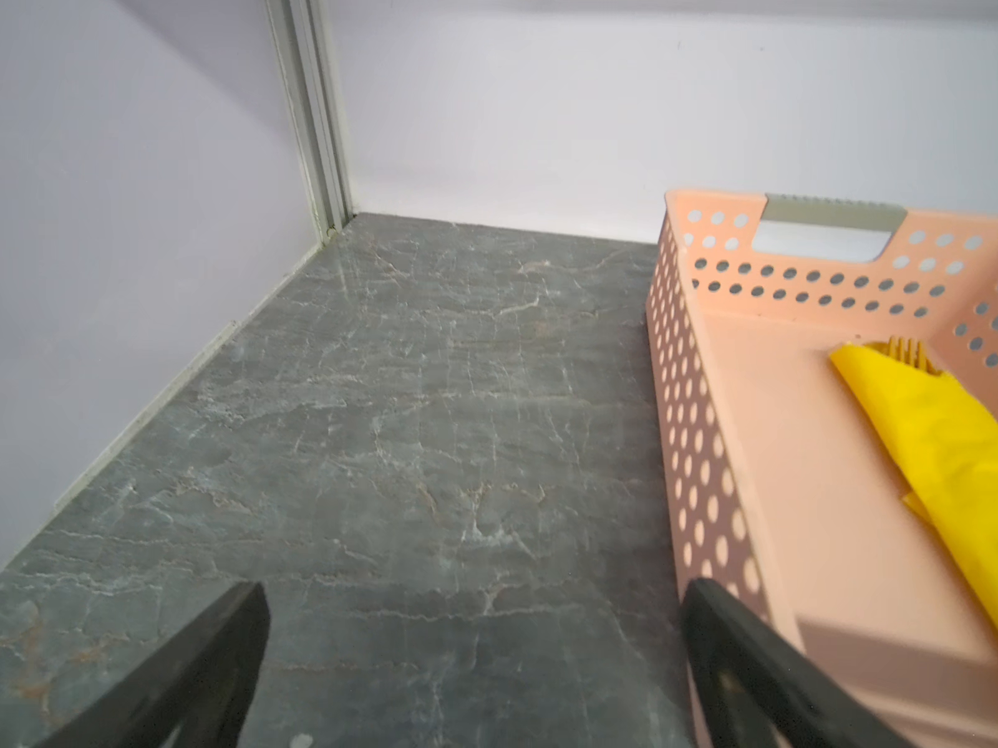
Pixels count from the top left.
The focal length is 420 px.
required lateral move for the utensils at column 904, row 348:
Right.
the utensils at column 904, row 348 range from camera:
26.1 centimetres.
